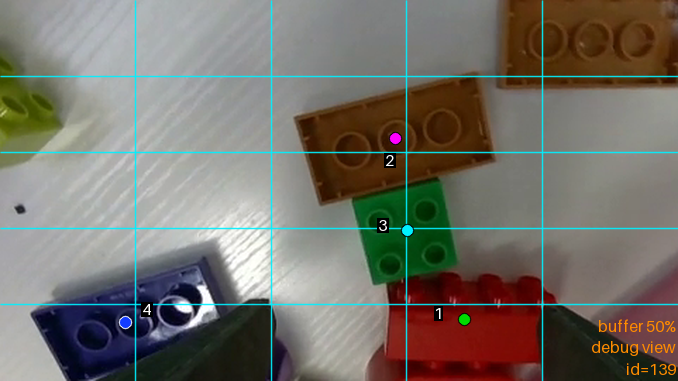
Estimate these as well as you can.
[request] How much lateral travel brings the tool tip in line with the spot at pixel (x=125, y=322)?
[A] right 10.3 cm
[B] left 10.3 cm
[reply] [B]
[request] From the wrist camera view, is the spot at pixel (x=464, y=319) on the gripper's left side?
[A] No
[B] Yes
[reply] [A]
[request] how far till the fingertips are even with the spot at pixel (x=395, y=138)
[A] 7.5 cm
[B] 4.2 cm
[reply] [A]
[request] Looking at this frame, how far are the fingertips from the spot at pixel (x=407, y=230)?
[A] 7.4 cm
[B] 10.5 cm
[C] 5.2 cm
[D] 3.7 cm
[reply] [C]
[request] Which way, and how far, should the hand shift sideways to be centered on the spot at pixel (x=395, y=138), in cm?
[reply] Left 0.2 cm
